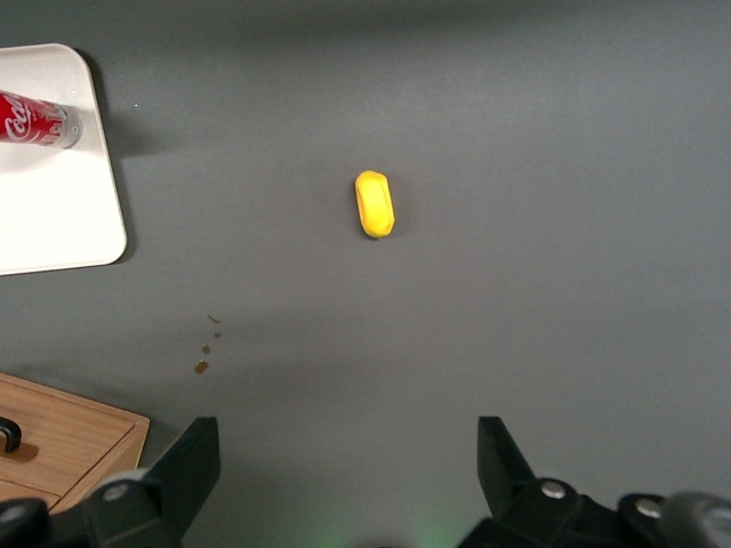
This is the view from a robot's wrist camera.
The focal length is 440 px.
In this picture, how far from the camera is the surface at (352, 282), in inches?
23.5 in
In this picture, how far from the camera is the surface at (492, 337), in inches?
24.4 in
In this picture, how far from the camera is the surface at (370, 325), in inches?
24.1 in
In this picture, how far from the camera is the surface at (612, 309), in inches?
24.3 in
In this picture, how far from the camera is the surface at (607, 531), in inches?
3.5 in
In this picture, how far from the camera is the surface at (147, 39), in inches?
20.7 in
